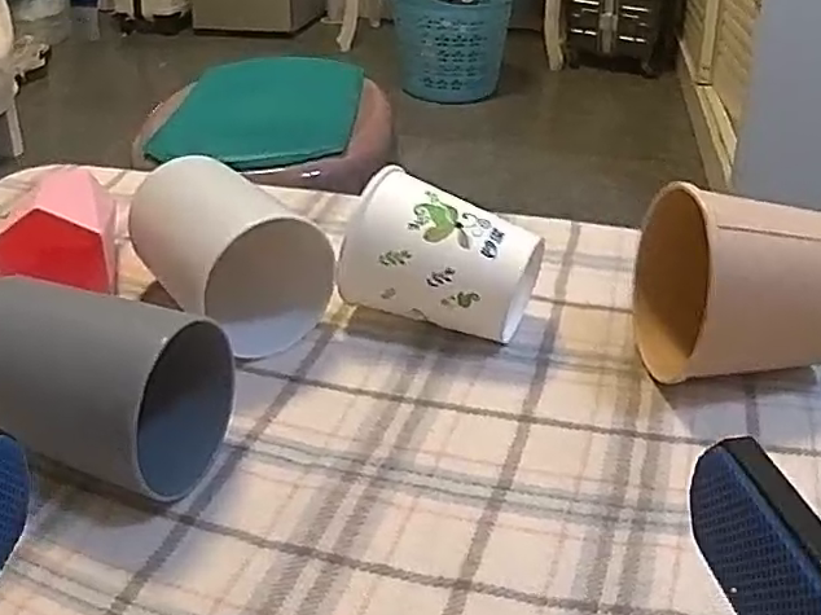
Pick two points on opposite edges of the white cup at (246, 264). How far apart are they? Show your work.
Real size ≈ 11.4 cm
Opposite edges: (145, 174), (314, 325)
Size in pixels = √((314 - 145)² + (325 - 174)²) = 227 px
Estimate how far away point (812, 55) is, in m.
1.195
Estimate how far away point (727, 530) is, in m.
0.092
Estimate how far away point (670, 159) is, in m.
1.835
